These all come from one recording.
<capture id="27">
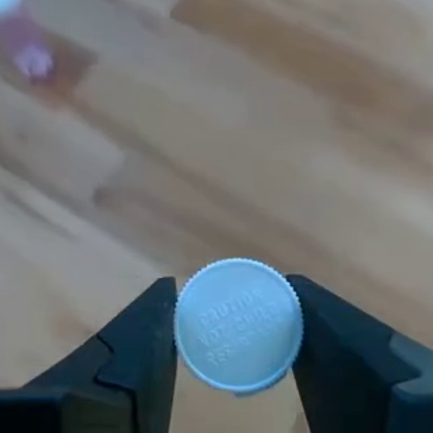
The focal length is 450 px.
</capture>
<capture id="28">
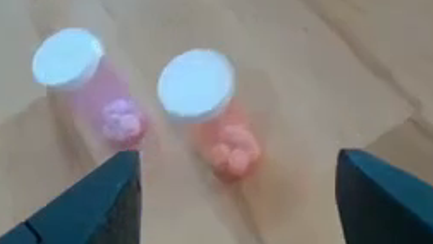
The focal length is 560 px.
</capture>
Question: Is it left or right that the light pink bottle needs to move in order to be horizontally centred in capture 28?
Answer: Right.

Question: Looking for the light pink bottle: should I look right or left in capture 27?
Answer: Left.

